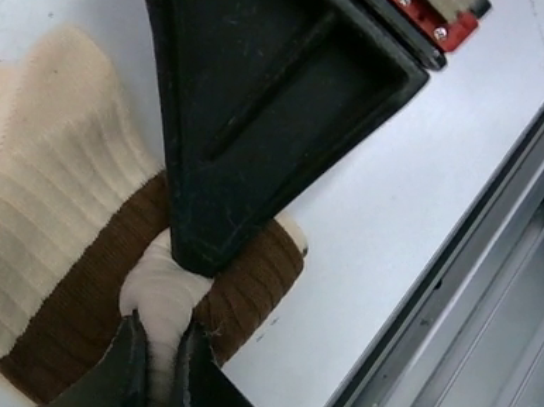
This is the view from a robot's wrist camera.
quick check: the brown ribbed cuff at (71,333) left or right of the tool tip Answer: Left
